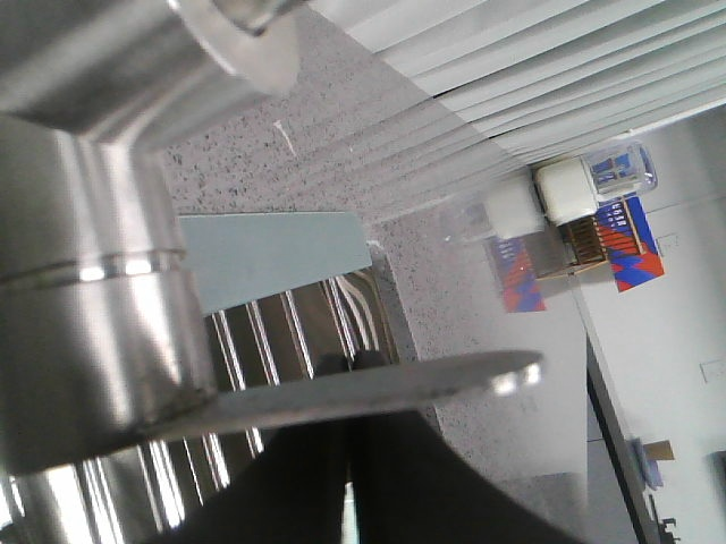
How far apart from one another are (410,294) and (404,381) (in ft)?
1.095

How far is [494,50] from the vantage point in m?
0.578

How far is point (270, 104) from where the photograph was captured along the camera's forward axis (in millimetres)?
305

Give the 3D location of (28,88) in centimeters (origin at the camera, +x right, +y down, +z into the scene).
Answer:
(-5.0, -2.5, 8.8)

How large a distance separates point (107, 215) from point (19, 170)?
0.050 feet

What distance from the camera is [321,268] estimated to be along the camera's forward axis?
0.299 m

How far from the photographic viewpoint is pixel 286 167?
0.299 metres

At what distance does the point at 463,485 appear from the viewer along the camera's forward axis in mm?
70

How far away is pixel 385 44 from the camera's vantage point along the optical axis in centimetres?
48.9

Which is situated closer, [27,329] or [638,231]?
[27,329]

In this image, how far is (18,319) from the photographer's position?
93mm

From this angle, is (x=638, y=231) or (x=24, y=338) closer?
(x=24, y=338)

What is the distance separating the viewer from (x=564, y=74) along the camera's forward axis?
722 millimetres

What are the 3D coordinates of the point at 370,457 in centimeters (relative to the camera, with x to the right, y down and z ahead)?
(0.3, 3.0, 7.9)

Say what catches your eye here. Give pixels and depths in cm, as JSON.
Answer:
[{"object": "flat steel faucet lever", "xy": [455, 380], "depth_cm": 7.5}]

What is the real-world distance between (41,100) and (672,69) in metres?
0.975

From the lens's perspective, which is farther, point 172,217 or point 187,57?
point 172,217
